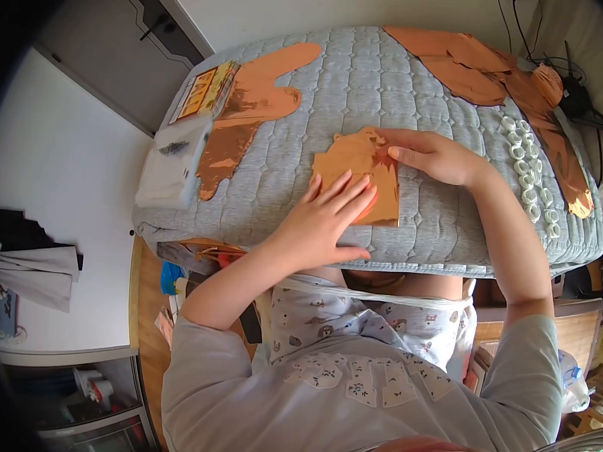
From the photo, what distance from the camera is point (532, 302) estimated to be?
19.6cm

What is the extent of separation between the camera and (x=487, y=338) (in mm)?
472

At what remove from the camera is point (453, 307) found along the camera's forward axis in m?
0.426

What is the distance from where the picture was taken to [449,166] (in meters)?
0.234

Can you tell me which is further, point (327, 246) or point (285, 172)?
point (285, 172)

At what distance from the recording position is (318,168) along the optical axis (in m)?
0.363

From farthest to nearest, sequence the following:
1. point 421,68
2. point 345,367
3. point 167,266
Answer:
point 167,266
point 421,68
point 345,367

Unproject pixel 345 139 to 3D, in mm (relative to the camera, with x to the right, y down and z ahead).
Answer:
(71, -146, 364)

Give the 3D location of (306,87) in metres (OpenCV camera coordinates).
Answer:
(0.002, -0.291, 0.423)

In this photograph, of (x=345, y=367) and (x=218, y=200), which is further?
(x=218, y=200)

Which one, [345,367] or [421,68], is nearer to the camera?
[345,367]

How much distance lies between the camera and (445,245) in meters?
0.294

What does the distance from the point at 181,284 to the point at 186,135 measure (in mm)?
574

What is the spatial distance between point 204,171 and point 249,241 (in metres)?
0.179

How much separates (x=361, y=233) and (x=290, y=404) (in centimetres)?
24.9

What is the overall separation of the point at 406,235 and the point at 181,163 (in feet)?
1.533

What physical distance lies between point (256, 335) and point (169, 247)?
1.295ft

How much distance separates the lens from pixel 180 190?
0.432 metres

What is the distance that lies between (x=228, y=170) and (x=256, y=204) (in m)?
0.098

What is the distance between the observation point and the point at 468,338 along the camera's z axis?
0.454 meters

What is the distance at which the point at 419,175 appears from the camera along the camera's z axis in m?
0.317

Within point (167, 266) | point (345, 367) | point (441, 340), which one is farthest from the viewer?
point (167, 266)

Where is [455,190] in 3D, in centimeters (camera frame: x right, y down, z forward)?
(23.4, -5.7, 29.4)
